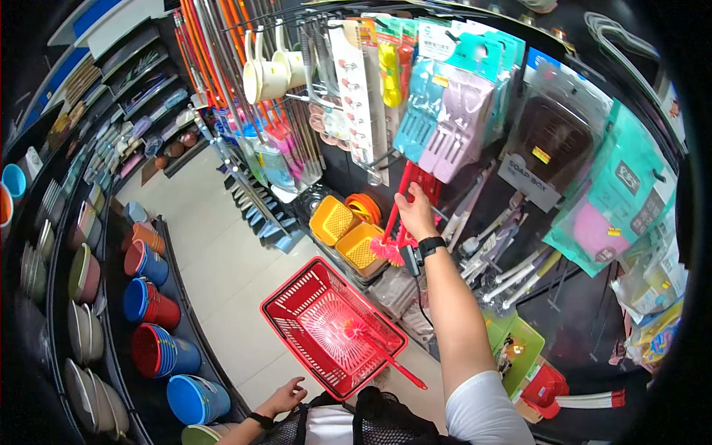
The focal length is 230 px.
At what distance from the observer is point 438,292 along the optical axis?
1.173ft

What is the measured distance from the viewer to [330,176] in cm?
149.2

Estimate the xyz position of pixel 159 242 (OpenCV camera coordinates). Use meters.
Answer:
(-1.821, 0.296, 1.669)

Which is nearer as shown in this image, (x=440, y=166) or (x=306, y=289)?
(x=440, y=166)

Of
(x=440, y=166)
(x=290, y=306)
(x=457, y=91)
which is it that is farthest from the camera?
(x=290, y=306)

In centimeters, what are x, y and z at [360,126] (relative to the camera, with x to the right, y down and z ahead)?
(3.4, -19.3, 49.1)

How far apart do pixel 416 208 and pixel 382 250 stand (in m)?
0.385

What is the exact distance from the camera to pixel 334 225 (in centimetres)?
130.9

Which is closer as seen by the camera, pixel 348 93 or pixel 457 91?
pixel 457 91

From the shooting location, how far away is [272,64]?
0.611m

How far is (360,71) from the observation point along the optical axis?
368 millimetres

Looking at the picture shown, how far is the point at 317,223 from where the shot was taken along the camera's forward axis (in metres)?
1.292

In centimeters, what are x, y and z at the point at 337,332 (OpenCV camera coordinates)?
(-3.9, 52.9, 90.4)

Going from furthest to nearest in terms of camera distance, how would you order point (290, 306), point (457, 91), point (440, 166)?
point (290, 306)
point (440, 166)
point (457, 91)

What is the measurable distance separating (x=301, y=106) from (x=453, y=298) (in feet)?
3.165

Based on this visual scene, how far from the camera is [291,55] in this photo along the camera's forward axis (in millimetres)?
632

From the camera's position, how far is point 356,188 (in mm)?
1504

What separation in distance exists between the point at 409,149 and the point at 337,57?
24.7 cm

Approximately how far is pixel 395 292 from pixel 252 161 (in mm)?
1160

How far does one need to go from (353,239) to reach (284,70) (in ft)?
2.890

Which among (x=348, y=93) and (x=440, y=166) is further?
(x=348, y=93)

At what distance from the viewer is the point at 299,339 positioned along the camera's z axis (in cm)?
79.6

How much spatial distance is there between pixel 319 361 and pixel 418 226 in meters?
0.644
